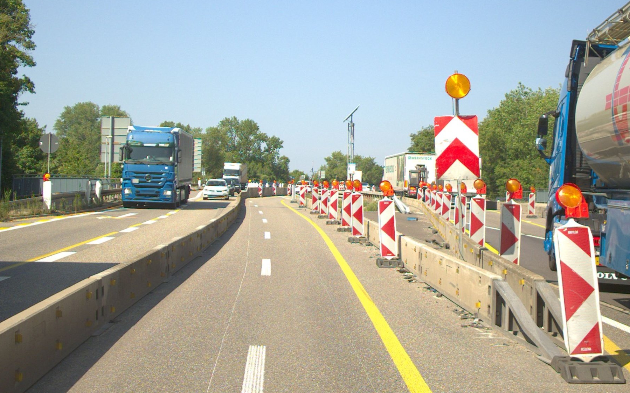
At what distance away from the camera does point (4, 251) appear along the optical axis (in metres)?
24.2

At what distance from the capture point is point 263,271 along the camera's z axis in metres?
20.0

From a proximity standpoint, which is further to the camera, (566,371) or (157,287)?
(157,287)

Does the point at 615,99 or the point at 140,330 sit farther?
the point at 615,99

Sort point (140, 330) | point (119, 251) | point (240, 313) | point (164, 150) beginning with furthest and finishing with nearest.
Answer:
point (164, 150) > point (119, 251) > point (240, 313) > point (140, 330)

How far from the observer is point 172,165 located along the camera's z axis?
2268 inches

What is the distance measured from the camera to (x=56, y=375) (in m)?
9.16

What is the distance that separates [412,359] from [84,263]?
11733 millimetres

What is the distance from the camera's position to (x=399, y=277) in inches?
754

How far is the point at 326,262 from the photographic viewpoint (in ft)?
73.5

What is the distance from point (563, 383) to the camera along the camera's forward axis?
924 centimetres

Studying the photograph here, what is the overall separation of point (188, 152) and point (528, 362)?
49.4 m

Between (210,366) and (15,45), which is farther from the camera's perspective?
(15,45)

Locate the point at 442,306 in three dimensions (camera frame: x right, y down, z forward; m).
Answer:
(1.55, 1.34, 14.62)

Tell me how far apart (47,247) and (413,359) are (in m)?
16.5

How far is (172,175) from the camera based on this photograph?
57565 mm

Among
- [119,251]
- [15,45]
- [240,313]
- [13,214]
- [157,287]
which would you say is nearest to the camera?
[240,313]

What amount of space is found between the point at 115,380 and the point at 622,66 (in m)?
9.74

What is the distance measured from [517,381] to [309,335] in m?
3.10

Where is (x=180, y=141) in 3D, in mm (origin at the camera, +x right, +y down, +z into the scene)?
(-6473, -2663, 57899)

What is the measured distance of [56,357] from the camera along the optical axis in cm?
920

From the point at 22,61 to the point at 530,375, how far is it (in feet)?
144

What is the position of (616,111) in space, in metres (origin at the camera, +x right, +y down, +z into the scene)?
(3.95, -1.10, 15.72)
